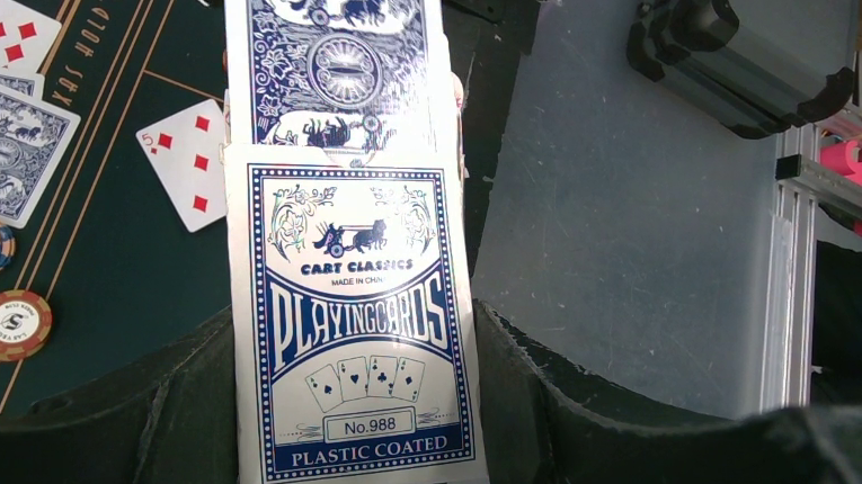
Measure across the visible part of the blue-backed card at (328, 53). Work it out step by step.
Physical size ≈ 6.2 cm
Opposite edges: (229, 55), (447, 51)
Size in the image = √((447 − 229)² + (55 − 51)²) = 218 px
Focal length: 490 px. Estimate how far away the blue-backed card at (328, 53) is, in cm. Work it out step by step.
Distance = focal length × physical size ÷ size in the image = 490 × 6.2 ÷ 218 = 13.9 cm
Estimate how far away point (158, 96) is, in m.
0.36
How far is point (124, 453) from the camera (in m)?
0.03
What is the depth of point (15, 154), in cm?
32.7
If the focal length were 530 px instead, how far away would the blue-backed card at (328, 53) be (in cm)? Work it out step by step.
Distance = focal length × physical size ÷ size in the image = 530 × 6.2 ÷ 218 = 15.1 cm
